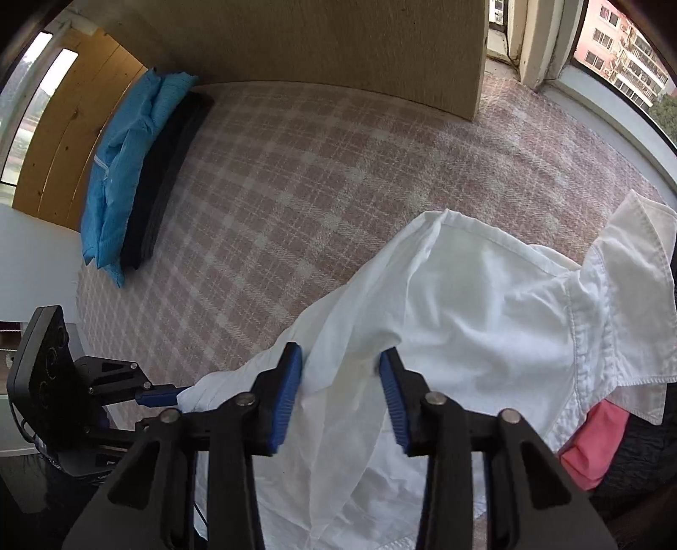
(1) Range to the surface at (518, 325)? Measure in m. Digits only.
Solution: 0.112
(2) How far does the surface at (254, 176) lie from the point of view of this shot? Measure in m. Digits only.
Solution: 0.203
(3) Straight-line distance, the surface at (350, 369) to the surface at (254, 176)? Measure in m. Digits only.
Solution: 0.173
